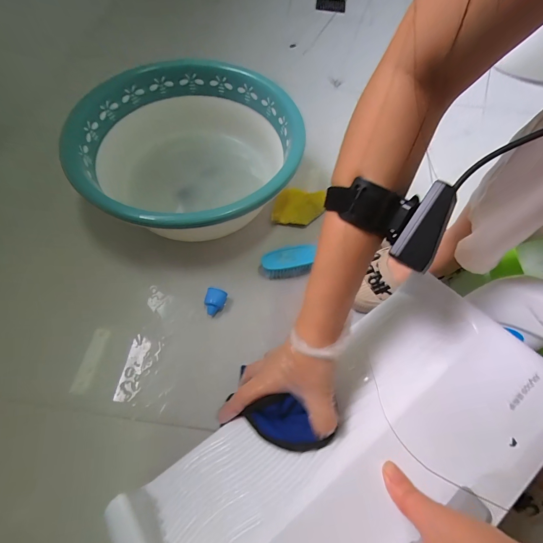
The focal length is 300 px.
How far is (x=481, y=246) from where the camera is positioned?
0.948ft

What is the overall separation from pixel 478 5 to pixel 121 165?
0.542 metres

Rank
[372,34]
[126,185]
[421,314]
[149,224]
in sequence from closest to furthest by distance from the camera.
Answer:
[421,314] < [149,224] < [126,185] < [372,34]

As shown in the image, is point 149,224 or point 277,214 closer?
point 149,224

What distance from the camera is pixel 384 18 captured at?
3.405 ft

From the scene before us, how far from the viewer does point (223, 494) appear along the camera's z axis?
26.7 cm

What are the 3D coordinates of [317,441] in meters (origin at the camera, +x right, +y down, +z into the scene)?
(0.042, 0.154, 0.276)

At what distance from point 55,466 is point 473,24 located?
63.6 cm

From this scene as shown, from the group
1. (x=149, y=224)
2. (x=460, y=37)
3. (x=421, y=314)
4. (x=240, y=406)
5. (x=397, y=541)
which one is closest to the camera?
(x=460, y=37)

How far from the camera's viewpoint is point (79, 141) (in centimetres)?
48.1

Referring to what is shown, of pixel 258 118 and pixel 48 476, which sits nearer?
pixel 48 476

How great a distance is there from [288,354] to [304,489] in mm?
108

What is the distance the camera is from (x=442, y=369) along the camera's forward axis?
11.79 inches

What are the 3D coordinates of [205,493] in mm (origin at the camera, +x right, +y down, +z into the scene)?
(-59, 198, 272)

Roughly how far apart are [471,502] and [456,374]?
0.103 m

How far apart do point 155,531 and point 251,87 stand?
2.094ft

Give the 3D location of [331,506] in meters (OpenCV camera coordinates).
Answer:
(0.048, 0.186, 0.241)

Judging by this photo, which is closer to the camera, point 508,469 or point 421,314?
point 508,469

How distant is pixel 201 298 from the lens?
1.640 ft

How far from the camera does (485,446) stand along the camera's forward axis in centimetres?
26.2

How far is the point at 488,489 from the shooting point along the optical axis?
9.46 inches

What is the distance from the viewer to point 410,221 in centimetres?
24.2

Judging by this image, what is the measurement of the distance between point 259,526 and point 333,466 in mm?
74
